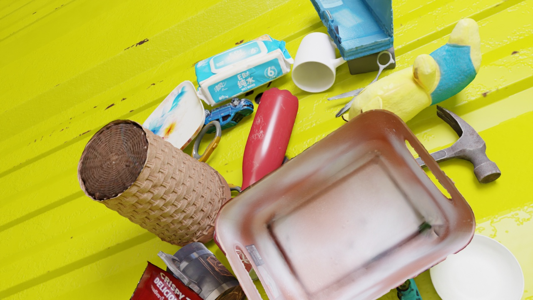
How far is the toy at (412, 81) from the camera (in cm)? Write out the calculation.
Endpoints: (344, 119), (477, 24)
True size ≈ 25.3 cm
Size in the image = √((477 − 344)² + (119 − 24)²) = 163 px
Focal length ≈ 380 px
Depth = focal length × true size / size in the image = 380 × 25.3 / 163 = 59.0 cm
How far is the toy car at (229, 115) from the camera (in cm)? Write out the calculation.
Endpoints: (204, 124), (253, 104)
True size ≈ 10.6 cm
Size in the image = √((253 − 204)² + (124 − 104)²) = 53 px
Depth = focal length × true size / size in the image = 380 × 10.6 / 53 = 76.0 cm
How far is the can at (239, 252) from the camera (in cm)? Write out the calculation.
Endpoints: (213, 236), (257, 276)
True size ≈ 9.6 cm
Size in the image = √((257 − 213)² + (276 − 236)²) = 59 px
Depth = focal length × true size / size in the image = 380 × 9.6 / 59 = 61.8 cm
